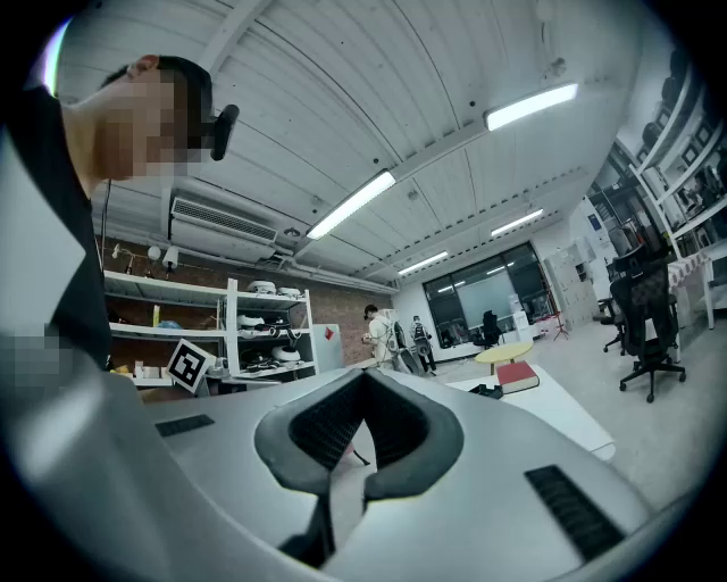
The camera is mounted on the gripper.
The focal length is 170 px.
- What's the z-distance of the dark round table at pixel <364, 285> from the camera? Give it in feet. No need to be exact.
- I don't see the dark round table anywhere in the frame.
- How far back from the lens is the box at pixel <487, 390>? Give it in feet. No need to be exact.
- 2 feet.
